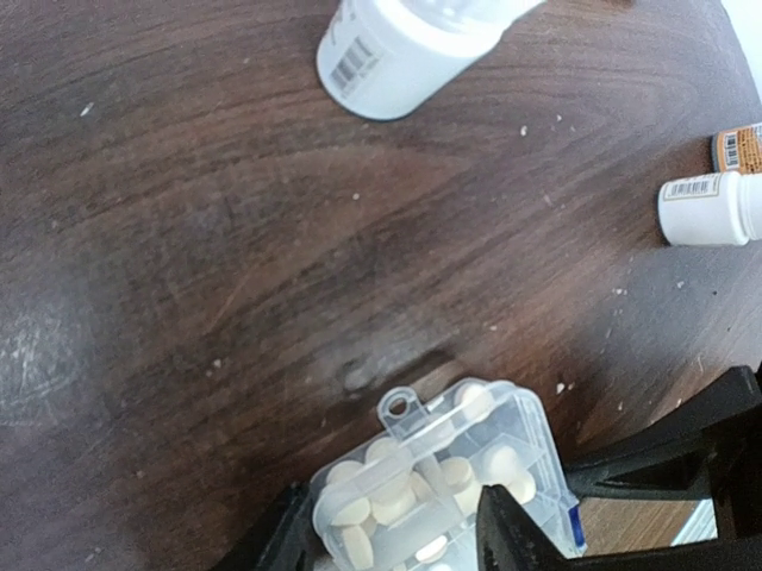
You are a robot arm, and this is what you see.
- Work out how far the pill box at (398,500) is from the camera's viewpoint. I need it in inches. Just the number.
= 3.6
